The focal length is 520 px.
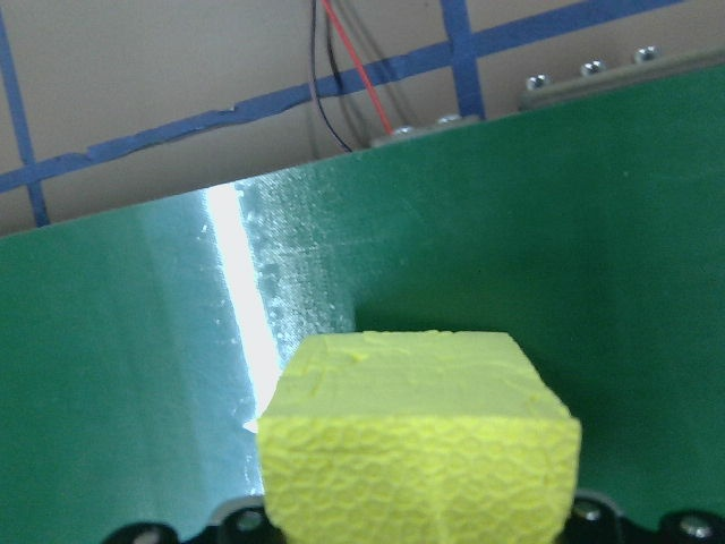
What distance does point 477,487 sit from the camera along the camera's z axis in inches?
4.22

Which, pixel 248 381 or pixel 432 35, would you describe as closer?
pixel 248 381

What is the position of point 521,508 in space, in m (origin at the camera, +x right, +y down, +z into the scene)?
(0.032, 0.049, 0.108)

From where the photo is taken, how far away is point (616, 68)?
0.195 m

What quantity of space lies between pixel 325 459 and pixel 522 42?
17.6 centimetres

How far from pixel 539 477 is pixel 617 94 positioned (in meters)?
0.097

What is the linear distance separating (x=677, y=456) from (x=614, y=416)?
0.064 feet

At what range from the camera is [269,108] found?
0.240 meters

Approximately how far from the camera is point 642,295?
5.63 inches

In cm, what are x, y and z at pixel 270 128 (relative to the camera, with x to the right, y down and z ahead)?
(-4.5, -6.6, 24.1)

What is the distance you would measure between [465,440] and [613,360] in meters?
0.066

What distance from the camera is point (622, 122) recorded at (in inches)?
5.39

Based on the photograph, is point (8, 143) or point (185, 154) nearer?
point (185, 154)

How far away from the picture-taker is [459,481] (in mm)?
107

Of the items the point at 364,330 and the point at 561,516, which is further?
the point at 364,330

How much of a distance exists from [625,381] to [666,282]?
0.097ft

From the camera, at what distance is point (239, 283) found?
17.6 cm

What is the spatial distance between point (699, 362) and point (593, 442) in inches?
1.44

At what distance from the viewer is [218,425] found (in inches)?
7.40

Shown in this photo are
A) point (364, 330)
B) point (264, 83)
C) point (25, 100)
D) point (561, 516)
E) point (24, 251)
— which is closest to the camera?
point (561, 516)

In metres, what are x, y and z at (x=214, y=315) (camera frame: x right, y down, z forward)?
(-0.053, 0.015, 0.181)

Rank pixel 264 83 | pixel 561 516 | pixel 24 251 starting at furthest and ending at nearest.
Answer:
pixel 264 83 → pixel 24 251 → pixel 561 516

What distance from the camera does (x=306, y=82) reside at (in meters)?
0.233
